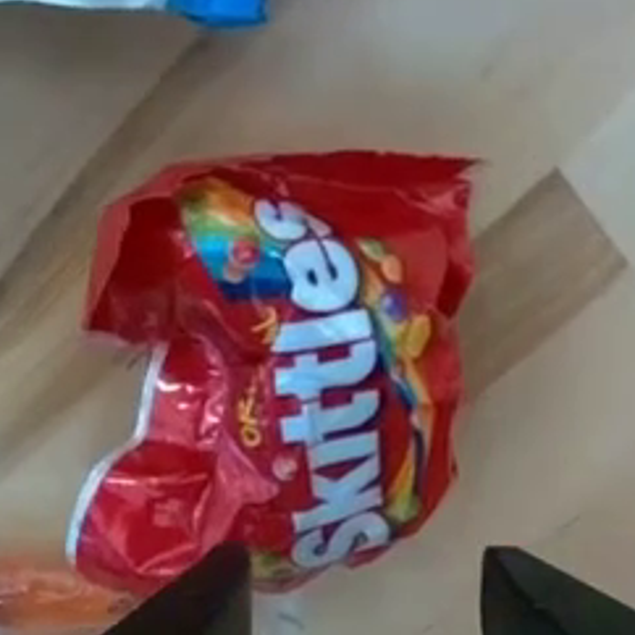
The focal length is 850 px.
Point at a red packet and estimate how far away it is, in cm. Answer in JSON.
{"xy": [282, 266], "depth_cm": 10.1}
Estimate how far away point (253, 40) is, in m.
0.112
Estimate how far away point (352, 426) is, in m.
0.108
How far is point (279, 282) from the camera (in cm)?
10.1
